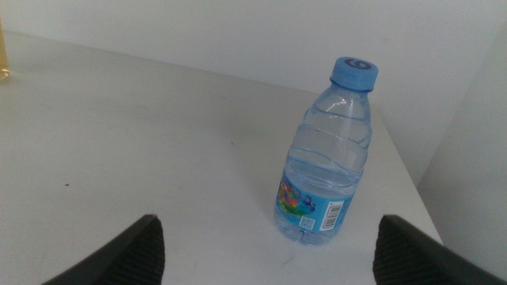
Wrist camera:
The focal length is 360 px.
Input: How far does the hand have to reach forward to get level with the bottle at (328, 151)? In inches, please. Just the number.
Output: 5.8
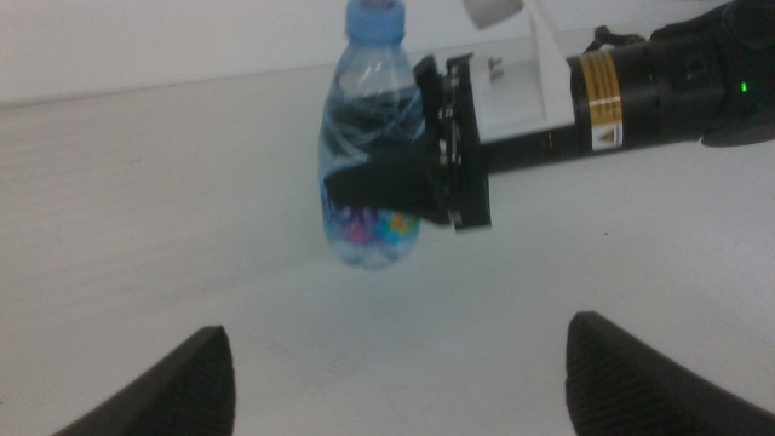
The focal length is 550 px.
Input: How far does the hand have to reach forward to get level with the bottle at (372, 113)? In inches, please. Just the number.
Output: 6.9
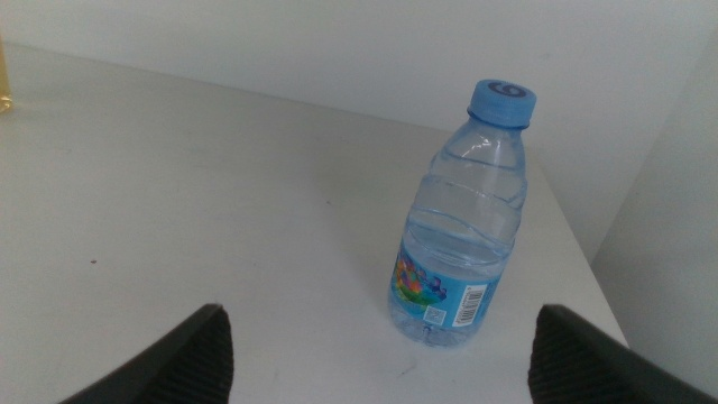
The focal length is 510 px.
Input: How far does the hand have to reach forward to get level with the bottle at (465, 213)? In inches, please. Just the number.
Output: 5.8
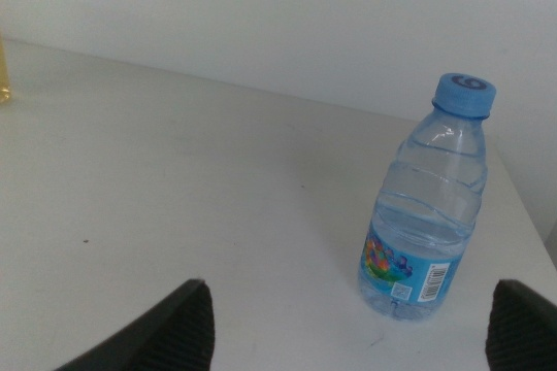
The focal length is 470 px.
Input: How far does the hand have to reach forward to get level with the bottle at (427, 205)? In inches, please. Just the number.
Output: 5.7
